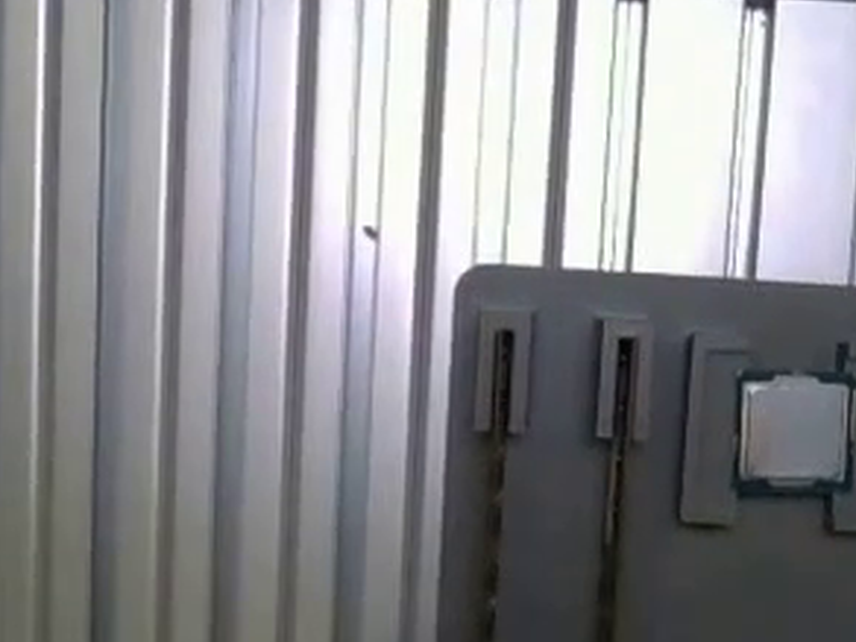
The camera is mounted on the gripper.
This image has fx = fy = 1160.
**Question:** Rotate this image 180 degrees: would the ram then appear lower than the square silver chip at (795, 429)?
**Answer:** No.

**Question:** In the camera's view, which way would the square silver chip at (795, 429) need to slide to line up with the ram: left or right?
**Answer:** Left.

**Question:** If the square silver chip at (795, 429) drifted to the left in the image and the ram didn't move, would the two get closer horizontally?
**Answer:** Yes.

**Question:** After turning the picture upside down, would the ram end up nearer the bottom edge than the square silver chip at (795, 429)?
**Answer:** No.

